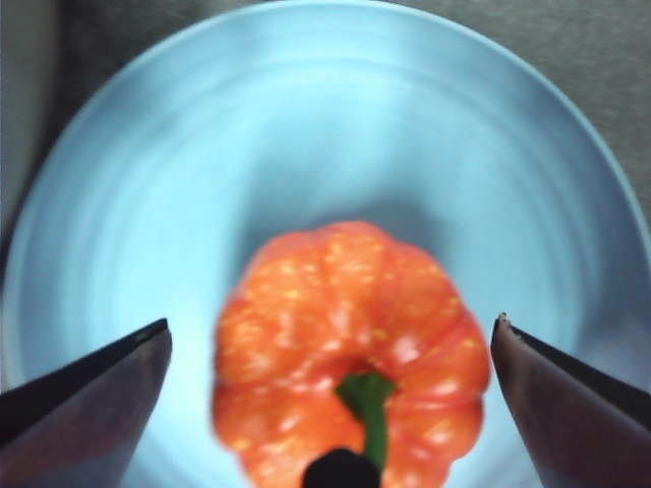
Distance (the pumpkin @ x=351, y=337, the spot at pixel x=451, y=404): 1.2 inches
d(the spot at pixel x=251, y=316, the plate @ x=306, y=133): 3.1 inches
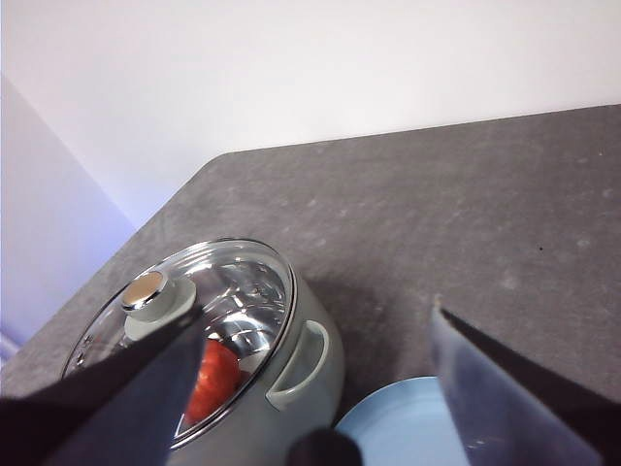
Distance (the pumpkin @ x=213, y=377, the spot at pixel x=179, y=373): 12.7 inches
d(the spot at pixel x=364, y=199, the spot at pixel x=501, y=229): 8.7 inches
